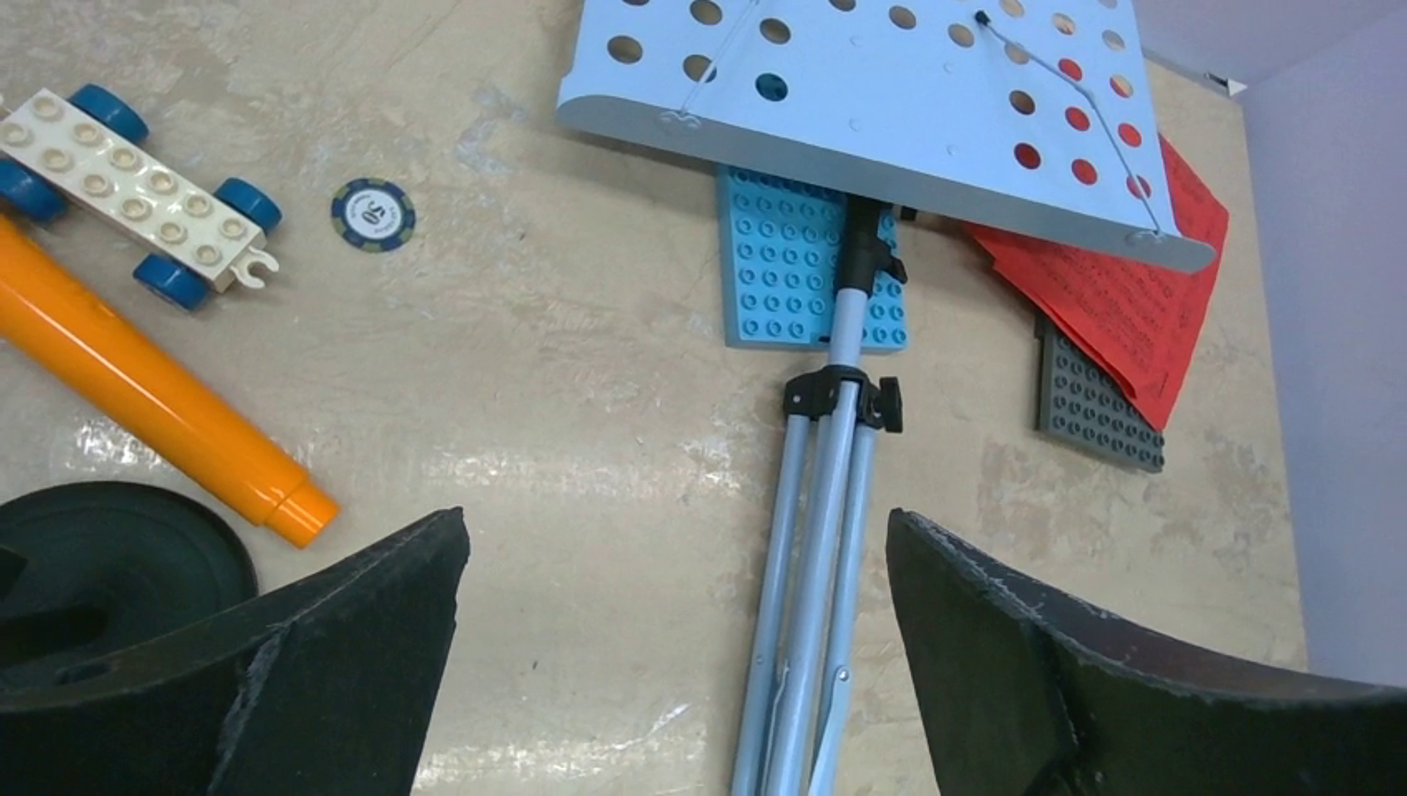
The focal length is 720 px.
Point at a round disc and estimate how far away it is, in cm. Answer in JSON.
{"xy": [372, 213], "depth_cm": 36.6}
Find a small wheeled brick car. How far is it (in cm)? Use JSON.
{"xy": [131, 199], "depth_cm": 30.0}
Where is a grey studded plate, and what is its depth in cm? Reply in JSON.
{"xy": [1090, 403], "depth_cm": 54.5}
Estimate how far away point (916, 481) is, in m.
0.49
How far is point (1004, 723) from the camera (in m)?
0.09
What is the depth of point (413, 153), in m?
0.38
